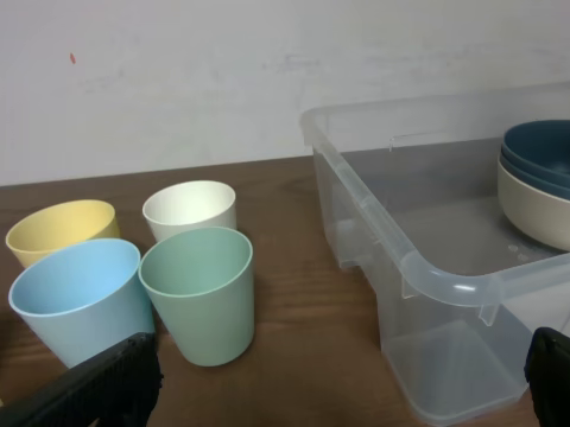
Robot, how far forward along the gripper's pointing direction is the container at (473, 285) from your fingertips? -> ~63 millimeters
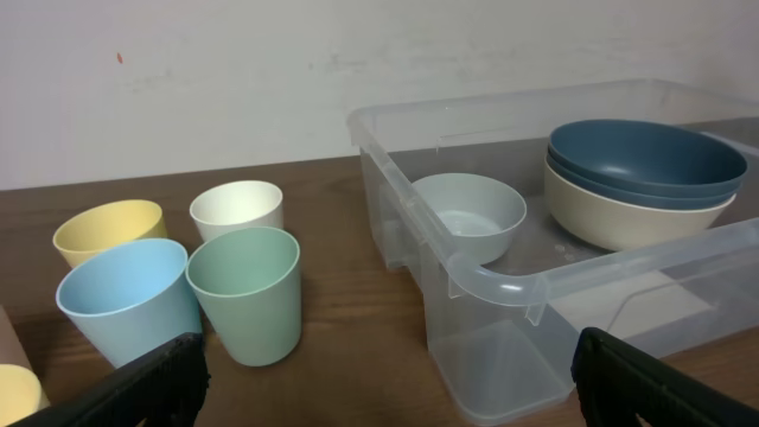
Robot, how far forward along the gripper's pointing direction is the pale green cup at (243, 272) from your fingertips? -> ~187 millimeters
